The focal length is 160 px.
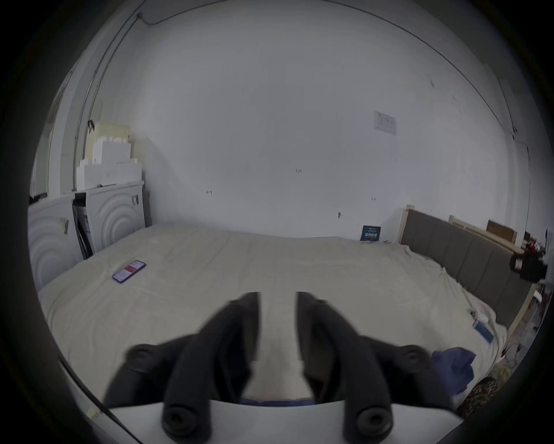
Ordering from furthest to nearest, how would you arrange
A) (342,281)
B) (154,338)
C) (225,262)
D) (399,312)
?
(225,262), (342,281), (399,312), (154,338)

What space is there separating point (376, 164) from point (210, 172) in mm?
1261

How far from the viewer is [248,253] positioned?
816 mm

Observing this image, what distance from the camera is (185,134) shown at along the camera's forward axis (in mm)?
1024

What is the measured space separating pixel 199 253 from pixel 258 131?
2.872 feet

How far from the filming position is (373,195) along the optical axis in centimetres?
111.9

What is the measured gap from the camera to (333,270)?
71.5 cm

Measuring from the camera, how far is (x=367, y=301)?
50.0cm

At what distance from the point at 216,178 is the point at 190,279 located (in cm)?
79.8

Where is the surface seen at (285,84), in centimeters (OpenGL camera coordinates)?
(5.8, 100.6, -91.3)

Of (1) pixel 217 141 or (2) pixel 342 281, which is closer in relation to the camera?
(2) pixel 342 281

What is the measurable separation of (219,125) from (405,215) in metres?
1.620

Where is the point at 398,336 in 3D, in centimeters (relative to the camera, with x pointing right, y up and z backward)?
(37.3, -35.0, -33.0)

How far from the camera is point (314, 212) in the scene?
1165 millimetres

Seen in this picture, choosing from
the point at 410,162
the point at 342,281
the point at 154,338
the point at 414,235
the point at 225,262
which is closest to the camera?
the point at 154,338

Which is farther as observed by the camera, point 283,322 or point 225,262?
point 225,262

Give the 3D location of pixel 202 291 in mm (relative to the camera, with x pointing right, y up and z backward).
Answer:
(-260, -238, -494)

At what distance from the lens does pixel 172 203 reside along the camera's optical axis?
117.4 cm

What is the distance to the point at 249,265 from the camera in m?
0.704

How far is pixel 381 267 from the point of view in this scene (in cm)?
73.5

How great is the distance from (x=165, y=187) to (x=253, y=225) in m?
0.826

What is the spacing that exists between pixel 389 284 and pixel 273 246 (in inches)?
25.68

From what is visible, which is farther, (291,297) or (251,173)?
(251,173)
